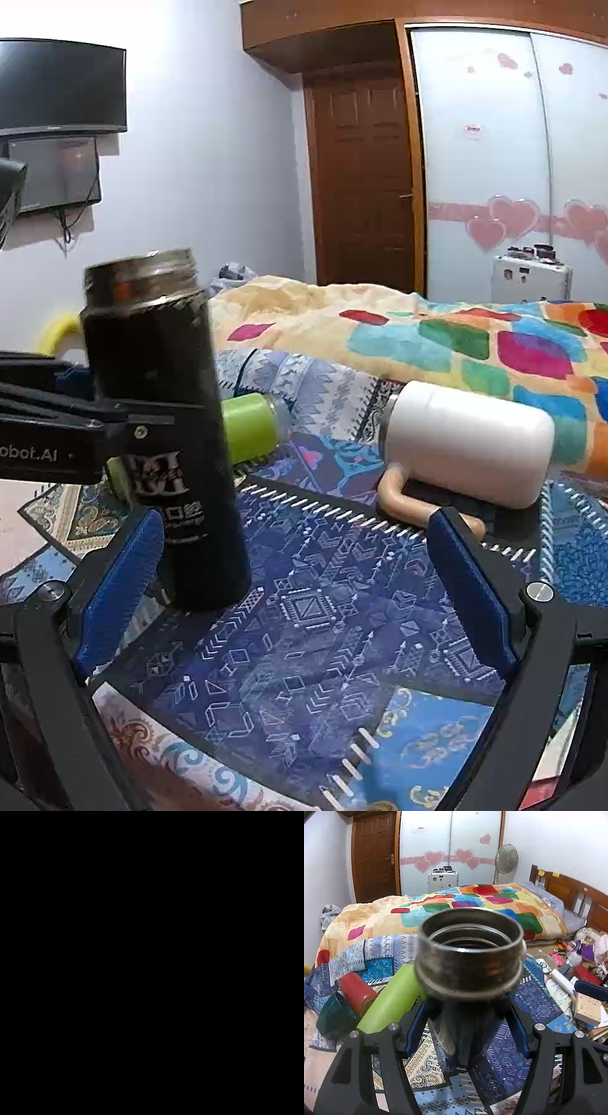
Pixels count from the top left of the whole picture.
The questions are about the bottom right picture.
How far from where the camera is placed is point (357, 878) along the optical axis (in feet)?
5.857

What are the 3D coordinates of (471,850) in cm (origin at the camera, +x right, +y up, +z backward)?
(18.9, 163.0, -161.4)

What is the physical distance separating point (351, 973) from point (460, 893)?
2.754ft

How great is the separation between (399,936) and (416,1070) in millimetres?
431

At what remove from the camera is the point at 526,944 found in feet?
2.535

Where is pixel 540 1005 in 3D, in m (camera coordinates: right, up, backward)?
(0.178, -0.092, -0.259)

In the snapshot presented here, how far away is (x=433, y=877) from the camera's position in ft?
4.868

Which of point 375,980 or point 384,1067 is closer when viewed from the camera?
point 384,1067

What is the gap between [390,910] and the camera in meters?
0.592

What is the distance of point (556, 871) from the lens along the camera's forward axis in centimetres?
96.5

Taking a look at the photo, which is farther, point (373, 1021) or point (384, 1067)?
point (373, 1021)

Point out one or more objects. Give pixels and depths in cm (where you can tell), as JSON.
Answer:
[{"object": "teal cup", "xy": [334, 1019]}, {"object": "green bottle", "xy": [390, 1000], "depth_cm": 20.8}, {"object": "red cup", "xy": [357, 991], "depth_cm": 22.1}]

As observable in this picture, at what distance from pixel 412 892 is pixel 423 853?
1.961ft

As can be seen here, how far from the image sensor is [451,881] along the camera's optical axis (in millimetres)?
1532

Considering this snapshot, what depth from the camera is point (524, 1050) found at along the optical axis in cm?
6.0

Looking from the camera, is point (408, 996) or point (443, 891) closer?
point (408, 996)

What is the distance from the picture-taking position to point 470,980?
60 mm

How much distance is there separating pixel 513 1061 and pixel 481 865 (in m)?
2.322
